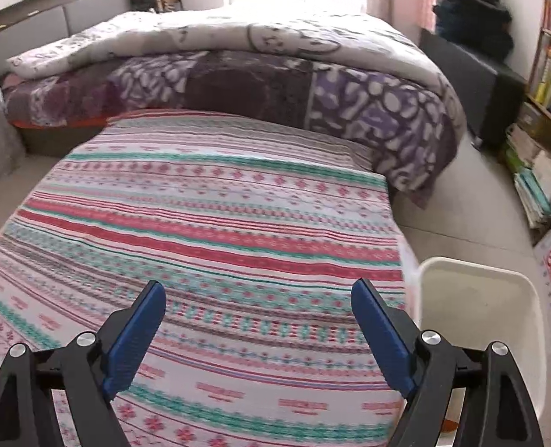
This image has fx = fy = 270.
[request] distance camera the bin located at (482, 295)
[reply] About 279 mm
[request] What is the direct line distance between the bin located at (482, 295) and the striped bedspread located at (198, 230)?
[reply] About 387 mm
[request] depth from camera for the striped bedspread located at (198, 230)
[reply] About 304 mm
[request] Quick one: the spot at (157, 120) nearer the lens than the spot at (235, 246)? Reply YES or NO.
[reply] NO
